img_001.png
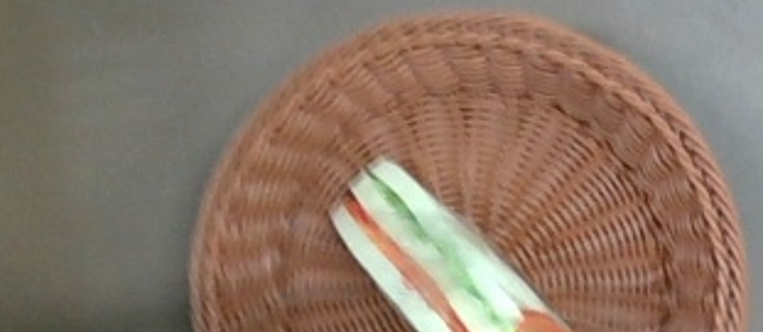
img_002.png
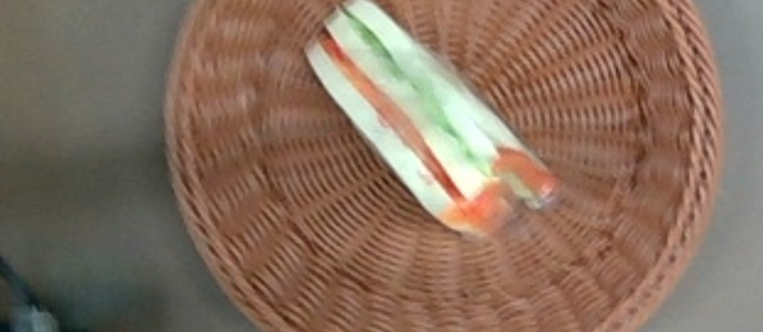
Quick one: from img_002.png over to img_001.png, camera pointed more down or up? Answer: Up.
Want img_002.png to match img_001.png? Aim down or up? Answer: Up.
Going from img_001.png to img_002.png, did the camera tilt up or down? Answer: Down.
